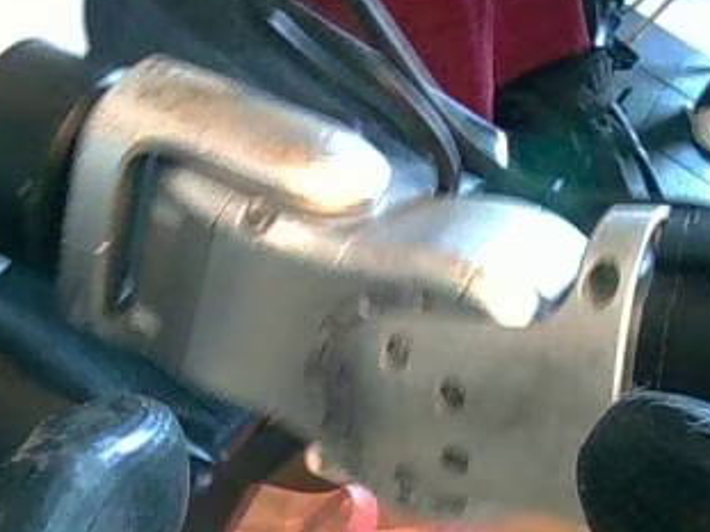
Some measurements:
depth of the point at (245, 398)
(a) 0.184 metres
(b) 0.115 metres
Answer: (a)
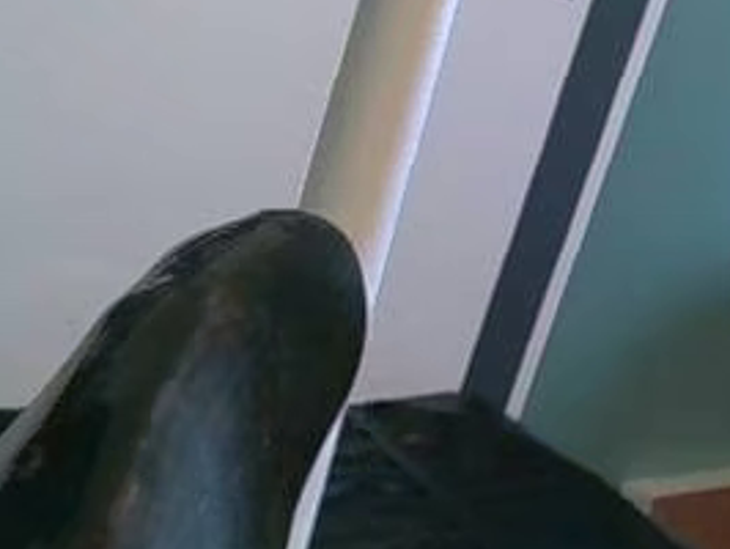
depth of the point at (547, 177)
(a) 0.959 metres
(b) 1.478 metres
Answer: (a)
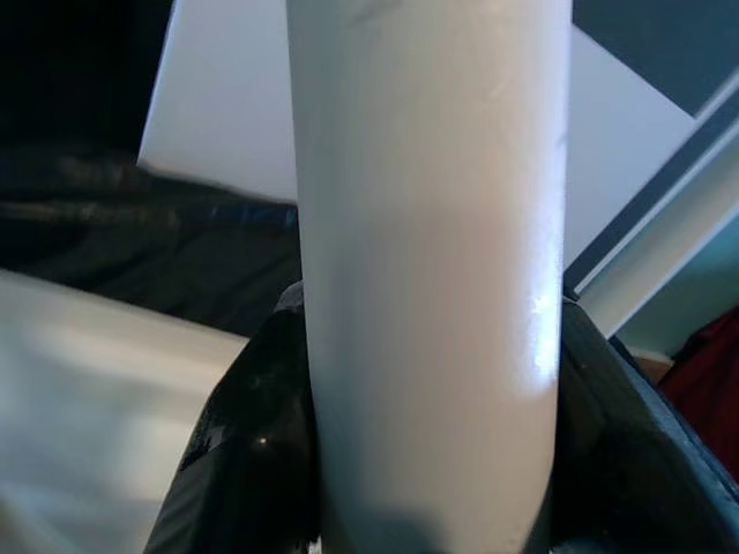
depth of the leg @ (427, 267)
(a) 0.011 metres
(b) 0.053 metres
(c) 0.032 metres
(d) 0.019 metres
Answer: (b)
